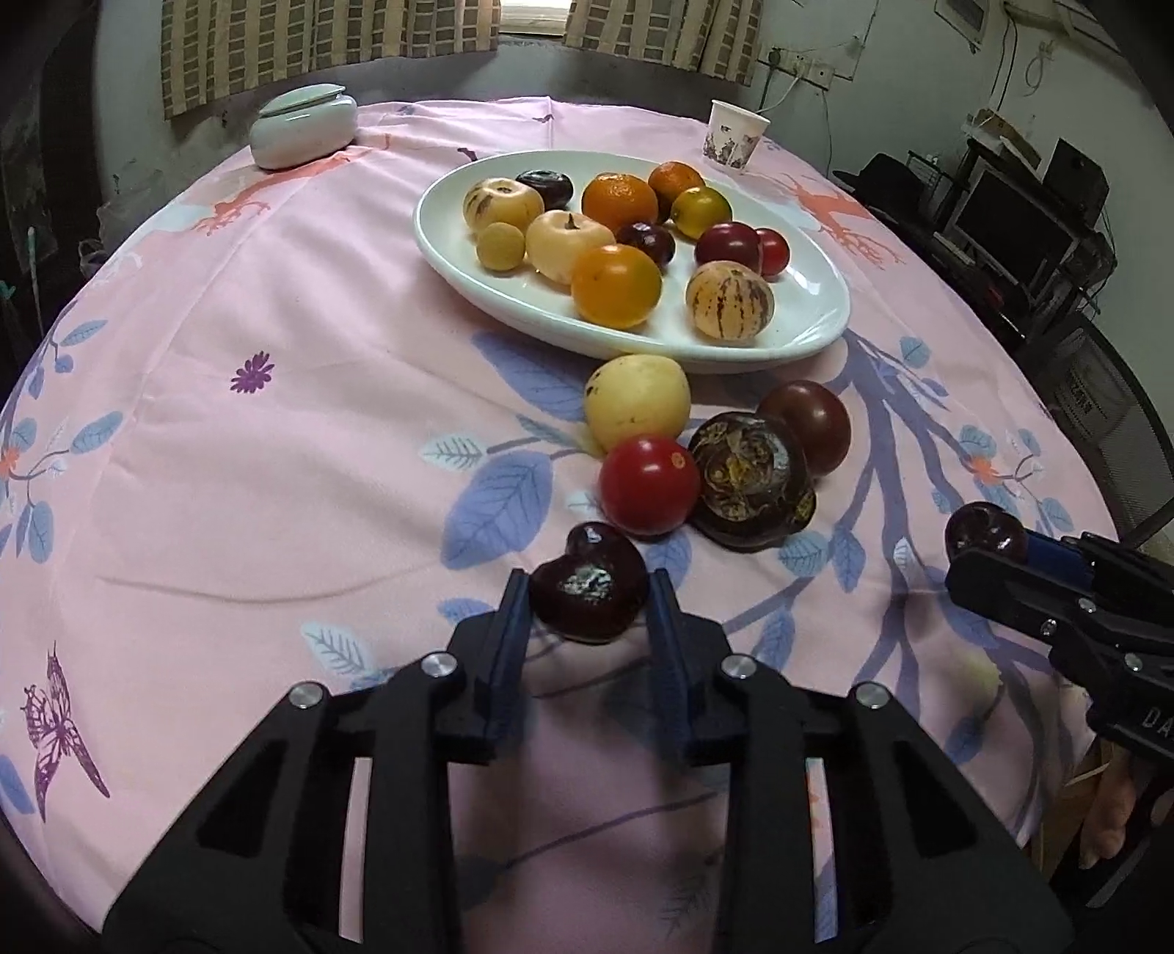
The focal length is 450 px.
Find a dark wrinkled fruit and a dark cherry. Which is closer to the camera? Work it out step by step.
Dark wrinkled fruit: pixel (556, 190), depth ≈ 25.7 cm
Dark cherry: pixel (593, 591), depth ≈ 11.5 cm
Comparison: 11.5 < 25.7
Closer to the camera: dark cherry
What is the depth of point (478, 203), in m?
0.210
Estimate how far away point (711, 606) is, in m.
0.133
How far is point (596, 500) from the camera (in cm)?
14.9
